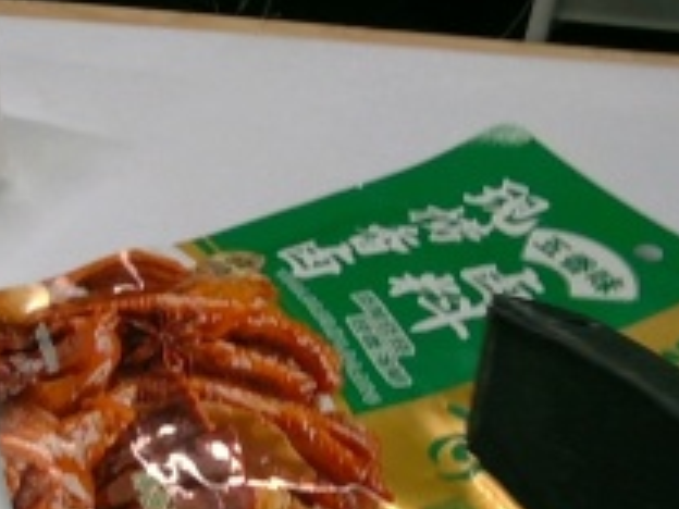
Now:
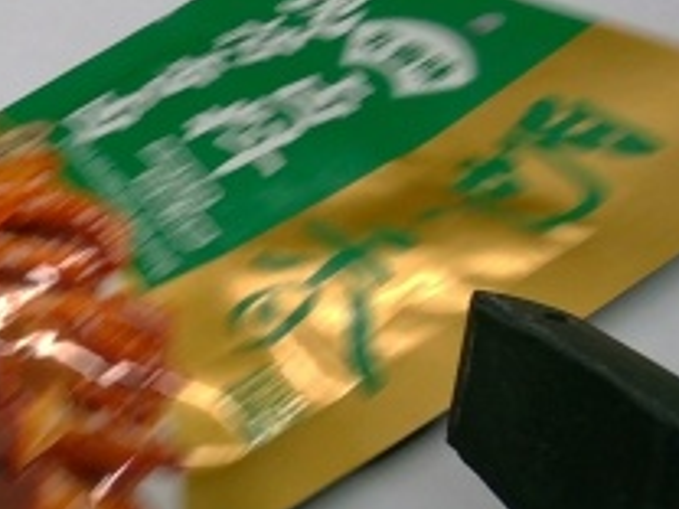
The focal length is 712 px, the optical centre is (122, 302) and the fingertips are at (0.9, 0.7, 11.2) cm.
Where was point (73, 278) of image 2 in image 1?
[295, 390]
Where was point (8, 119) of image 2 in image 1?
[216, 242]
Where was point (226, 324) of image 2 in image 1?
[425, 456]
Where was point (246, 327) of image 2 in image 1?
[443, 462]
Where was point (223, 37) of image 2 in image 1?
[414, 214]
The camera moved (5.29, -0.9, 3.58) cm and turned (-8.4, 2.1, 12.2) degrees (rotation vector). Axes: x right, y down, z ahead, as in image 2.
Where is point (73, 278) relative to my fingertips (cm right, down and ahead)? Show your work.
In image 1: (295, 390)
Lens distortion: small
Corrected for the turn = (295, 390) rotated by (8.4, -2.1, -12.2) degrees = (271, 250)
Parallax in x = 271 - 73 = 198 px
Pixels from centre = 271 - 122 = 149 px
Depth = (focal length * move right - pixels from centre * move ahead) / parallax = (712 * 5.29 - 149 * 3.58) / 198 = (3766.48 - 533.42) / 198 = 3233.06 / 198 = 16.3 cm
Right of the camera = (x - centre x) * depth / focal length = (73 - 122) * 16.3 / 712 = -1.1 cm
Down from the camera = (y - centre y) * depth / focal length = (278 - 302) * 16.3 / 712 = -0.5 cm
From the fingertips = (right, down, depth) - fingertips = (-1.1, -0.5, 16.3) - (0.9, 0.7, 11.2) = (-2.0, -1.2, 5.1) cm
Is that point where the fingertips would close? no
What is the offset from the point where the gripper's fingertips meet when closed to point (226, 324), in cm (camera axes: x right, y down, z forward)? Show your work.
In image 1: (425, 456)
Lens distortion: small
Corrected for the turn = (425, 456) rotated by (8.4, -2.1, -12.2) degrees = (405, 286)
Parallax in x = 405 - 226 = 179 px
Pixels from centre = 405 - 122 = 283 px
Depth = (focal length * move right - pixels from centre * move ahead) / parallax = (712 * 5.29 - 283 * 3.58) / 179 = (3766.48 - 1013.14) / 179 = 2753.34 / 179 = 15.4 cm
Right of the camera = (x - centre x) * depth / focal length = (226 - 122) * 15.4 / 712 = 2.2 cm
Down from the camera = (y - centre y) * depth / focal length = (324 - 302) * 15.4 / 712 = 0.5 cm
From the fingertips = (right, down, depth) - fingertips = (2.2, 0.5, 15.4) - (0.9, 0.7, 11.2) = (1.3, -0.2, 4.2) cm
Is that point where the fingertips would close? no
